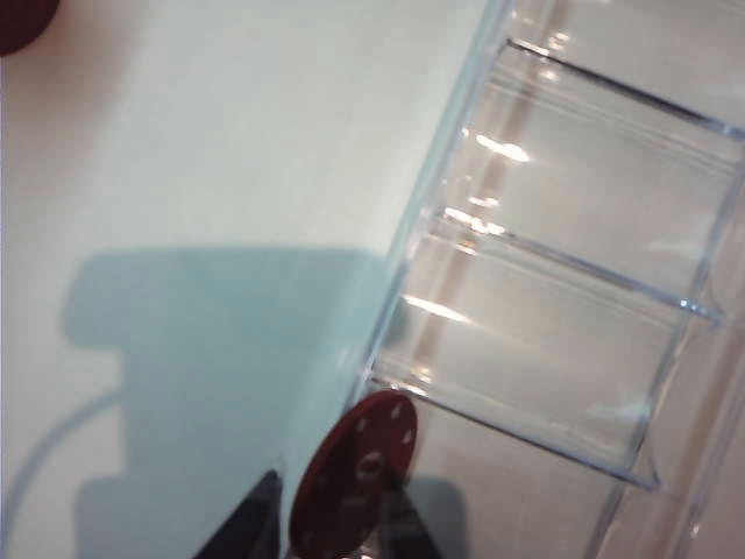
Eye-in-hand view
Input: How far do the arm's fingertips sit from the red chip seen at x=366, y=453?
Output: 1.0 cm
